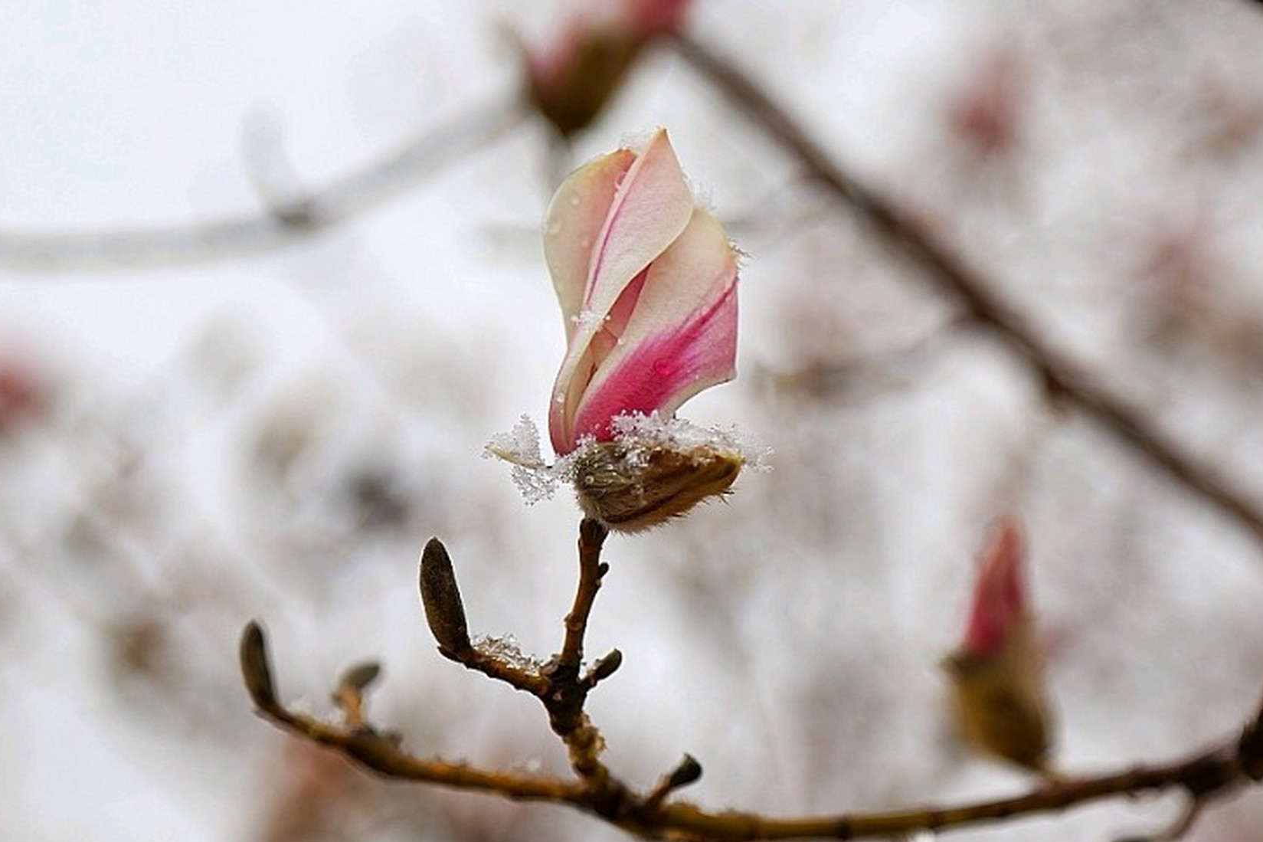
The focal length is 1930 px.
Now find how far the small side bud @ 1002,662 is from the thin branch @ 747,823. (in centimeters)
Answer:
Roughly 12 centimetres
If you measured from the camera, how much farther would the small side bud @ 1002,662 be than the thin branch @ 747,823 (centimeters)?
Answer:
Roughly 10 centimetres
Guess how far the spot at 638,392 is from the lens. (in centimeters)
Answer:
Roughly 23 centimetres
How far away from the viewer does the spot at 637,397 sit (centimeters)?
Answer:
Roughly 23 centimetres
